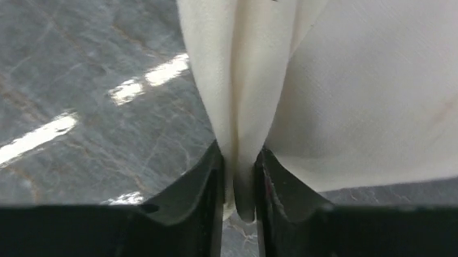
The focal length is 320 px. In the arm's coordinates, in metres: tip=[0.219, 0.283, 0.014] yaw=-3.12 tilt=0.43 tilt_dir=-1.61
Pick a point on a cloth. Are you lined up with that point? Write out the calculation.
Cloth: at (343, 28)
Going straight down, the gripper lands at: (238, 147)
Offset right in the image ≈ 0.043 m
Offset up in the image ≈ 0.055 m
Image right, in the arm's axes = (cos(yaw), sin(yaw)) = (cos(-3.12), sin(-3.12)) = (-1.000, -0.022)
Image up, in the arm's axes = (-sin(yaw), cos(yaw)) = (0.022, -1.000)
Move = offset right × image right + offset up × image up = 0.043 × (-1.000, -0.022) + 0.055 × (0.022, -1.000) = (-0.042, -0.056) m
New position = tip + move = (0.219, 0.283) + (-0.042, -0.056) = (0.177, 0.227) m
Length of the move = √((-0.042)² + (-0.056)²) = 0.070 m
Lined up (within 0.02 m)? 0.070 ≥ 0.02, so no
